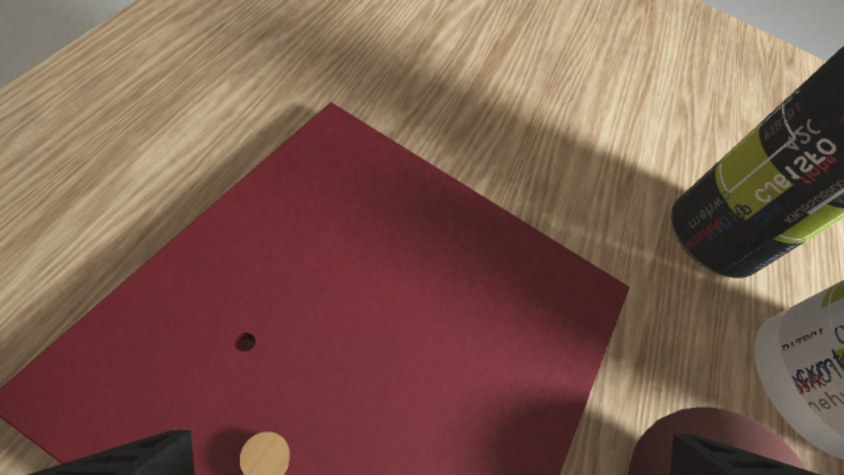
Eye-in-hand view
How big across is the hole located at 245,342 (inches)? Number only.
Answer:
0.3
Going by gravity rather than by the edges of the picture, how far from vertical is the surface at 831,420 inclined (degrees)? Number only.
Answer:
1
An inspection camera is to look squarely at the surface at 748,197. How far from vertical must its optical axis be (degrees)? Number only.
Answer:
90
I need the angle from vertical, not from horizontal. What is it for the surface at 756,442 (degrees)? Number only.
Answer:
67
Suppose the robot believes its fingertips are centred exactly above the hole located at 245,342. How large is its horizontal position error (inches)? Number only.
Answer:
2.6
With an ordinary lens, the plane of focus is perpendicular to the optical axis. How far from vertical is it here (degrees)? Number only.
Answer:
55
